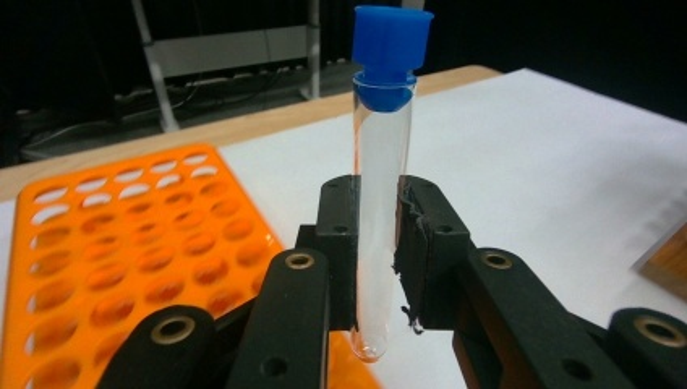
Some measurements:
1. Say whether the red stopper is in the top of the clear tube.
There is a stopper in the top of the clear tube, but it is blue, not red.
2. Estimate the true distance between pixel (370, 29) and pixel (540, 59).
Somewhere around 1.196 m.
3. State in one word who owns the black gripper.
Unknown
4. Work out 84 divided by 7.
84 divided by 7 is 12.
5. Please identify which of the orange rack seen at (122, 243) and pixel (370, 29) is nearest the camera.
Looks like pixel (370, 29).
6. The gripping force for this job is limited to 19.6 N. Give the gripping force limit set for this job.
The gripping force limit is 19.6 N.
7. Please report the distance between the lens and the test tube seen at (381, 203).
0.077 m, roughly.
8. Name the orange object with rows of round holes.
A test tube rack
